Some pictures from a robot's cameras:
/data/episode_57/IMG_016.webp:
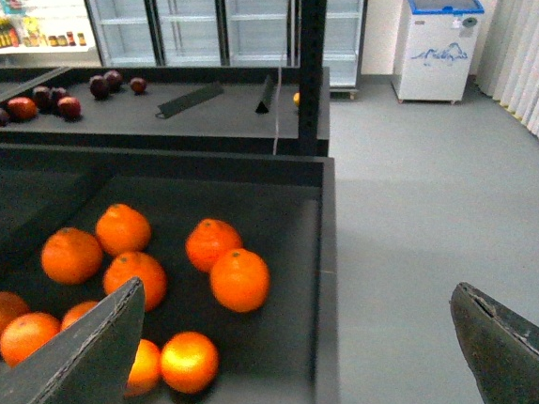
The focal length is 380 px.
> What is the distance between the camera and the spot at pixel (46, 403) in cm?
The camera is 6.2 cm from the spot at pixel (46, 403).
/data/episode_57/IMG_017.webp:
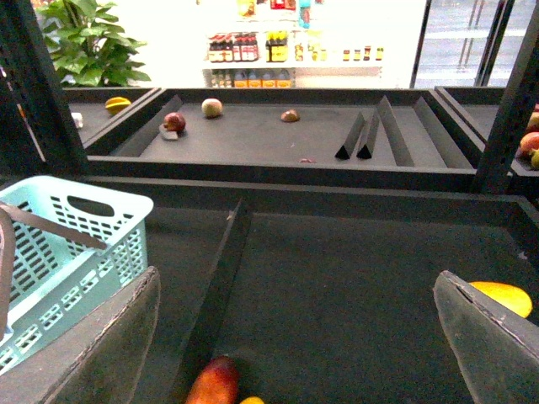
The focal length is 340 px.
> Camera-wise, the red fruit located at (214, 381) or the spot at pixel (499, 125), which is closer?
Pretty sure it's the red fruit located at (214, 381).
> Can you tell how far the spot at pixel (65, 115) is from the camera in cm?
Looks like 86.2 cm.
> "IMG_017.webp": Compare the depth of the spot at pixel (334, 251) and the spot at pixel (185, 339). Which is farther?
Probably the spot at pixel (334, 251).
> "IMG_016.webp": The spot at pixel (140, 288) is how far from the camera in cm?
Close to 9.7 cm.
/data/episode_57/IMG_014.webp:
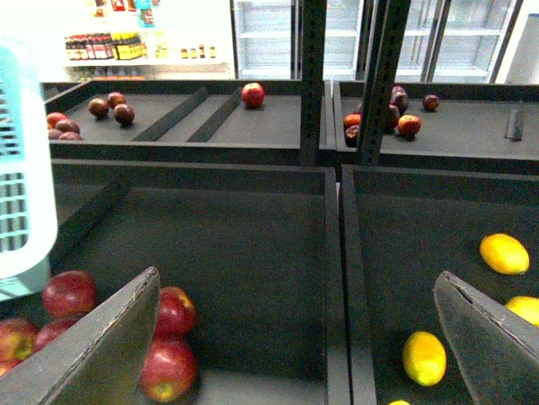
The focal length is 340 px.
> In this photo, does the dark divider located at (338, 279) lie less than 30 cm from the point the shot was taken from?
No.
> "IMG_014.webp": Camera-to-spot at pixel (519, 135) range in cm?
About 118.0 cm.
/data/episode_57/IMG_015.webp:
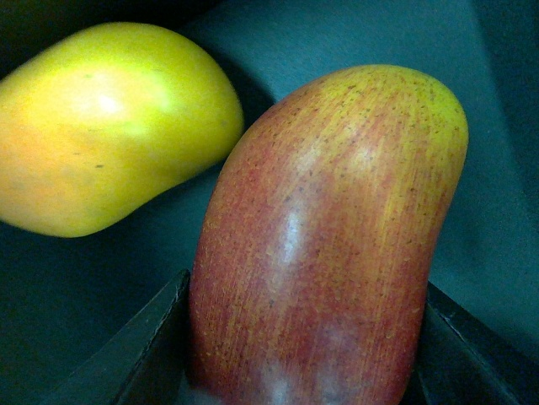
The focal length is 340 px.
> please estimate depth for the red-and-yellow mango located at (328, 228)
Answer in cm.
Its depth is about 6.6 cm.
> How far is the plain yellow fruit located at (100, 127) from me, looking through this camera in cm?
8.7 cm.
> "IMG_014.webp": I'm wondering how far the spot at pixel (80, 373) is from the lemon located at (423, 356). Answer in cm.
Estimated: 49.1 cm.
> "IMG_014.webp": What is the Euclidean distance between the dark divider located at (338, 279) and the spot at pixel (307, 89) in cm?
Somewhere around 45.5 cm.
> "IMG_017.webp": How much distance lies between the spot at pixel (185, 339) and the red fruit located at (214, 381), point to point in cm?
Best guess: 7.0 cm.
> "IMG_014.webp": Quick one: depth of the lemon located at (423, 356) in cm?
Estimated at 45.2 cm.
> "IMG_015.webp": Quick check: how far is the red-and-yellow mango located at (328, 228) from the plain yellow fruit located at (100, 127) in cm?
About 6.4 cm, straight-line.
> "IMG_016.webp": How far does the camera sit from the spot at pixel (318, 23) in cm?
Maybe 78.2 cm.
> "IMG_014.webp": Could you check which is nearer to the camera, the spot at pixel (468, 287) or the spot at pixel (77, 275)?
Pretty sure it's the spot at pixel (468, 287).
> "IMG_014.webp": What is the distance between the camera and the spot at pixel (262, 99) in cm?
Roughly 149.4 cm from the viewpoint.
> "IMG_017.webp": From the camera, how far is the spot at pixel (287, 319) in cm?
58.3 cm from the camera.
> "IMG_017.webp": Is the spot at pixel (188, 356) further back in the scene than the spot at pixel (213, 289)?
No.
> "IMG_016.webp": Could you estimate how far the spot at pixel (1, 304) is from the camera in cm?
About 53.2 cm.
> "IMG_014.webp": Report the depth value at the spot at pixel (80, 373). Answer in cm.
6.4 cm from the camera.
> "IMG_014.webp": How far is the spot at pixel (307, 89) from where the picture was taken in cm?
Its depth is about 78.5 cm.
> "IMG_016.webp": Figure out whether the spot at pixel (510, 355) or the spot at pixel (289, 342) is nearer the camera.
The spot at pixel (510, 355) is nearer.
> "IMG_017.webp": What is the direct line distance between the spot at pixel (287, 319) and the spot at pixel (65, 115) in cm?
Roughly 76.0 cm in a straight line.
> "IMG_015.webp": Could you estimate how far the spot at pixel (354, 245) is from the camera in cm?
Approximately 6.6 cm.
